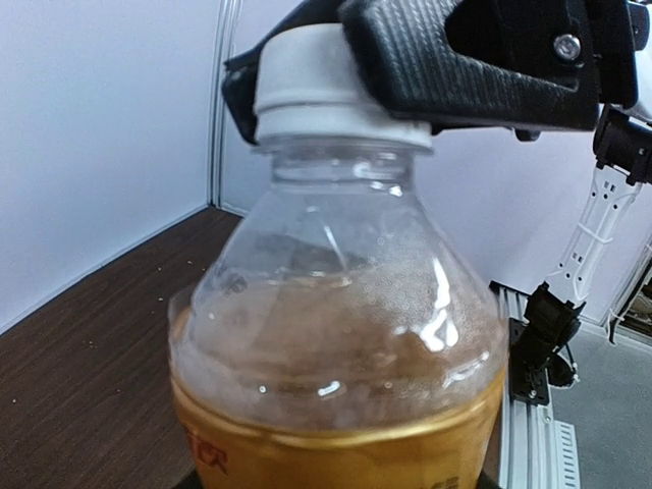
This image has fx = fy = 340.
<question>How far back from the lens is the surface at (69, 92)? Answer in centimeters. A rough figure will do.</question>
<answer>Around 38 cm.</answer>
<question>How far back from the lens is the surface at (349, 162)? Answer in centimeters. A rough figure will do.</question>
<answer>Around 5 cm.</answer>
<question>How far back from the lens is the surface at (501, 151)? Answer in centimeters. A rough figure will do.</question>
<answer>Around 58 cm.</answer>
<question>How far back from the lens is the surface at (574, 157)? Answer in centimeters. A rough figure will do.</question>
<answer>Around 54 cm.</answer>
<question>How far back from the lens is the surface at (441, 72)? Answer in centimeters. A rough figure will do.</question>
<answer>Around 4 cm.</answer>
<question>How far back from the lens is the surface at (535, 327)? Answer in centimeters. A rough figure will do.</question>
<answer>Around 46 cm.</answer>
